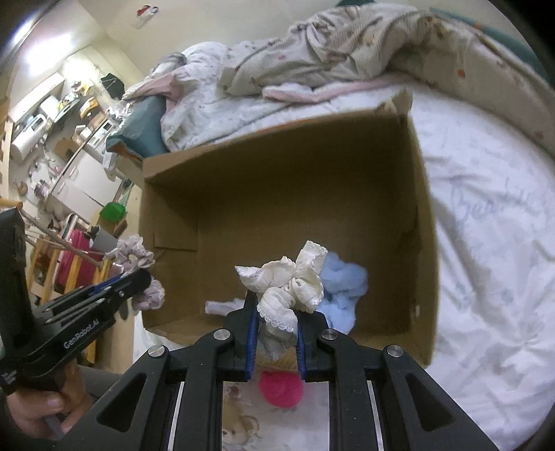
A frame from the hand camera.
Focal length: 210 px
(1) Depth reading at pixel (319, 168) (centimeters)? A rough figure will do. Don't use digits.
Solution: twenty-two centimetres
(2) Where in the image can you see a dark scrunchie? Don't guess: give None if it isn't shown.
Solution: None
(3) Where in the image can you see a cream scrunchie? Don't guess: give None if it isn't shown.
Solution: (290, 288)
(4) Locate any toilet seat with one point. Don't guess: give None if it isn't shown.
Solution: None
